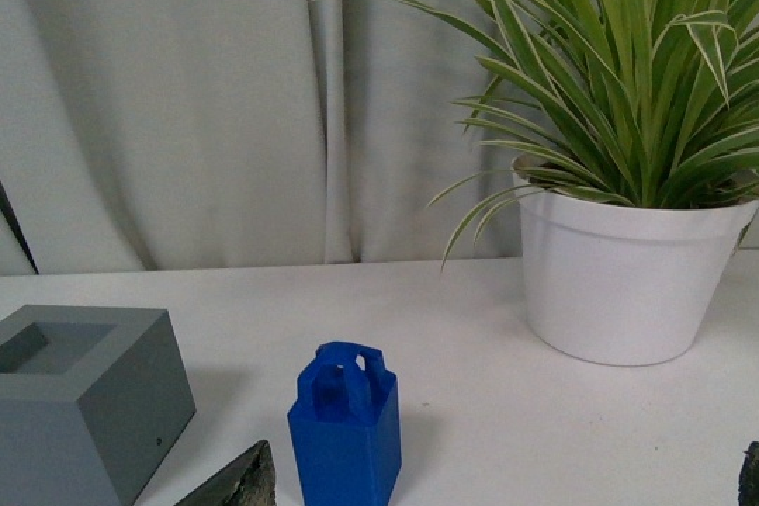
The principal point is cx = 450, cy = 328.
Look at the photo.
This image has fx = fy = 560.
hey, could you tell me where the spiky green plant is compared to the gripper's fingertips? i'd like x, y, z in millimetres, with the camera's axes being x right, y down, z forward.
(120, -172, 257)
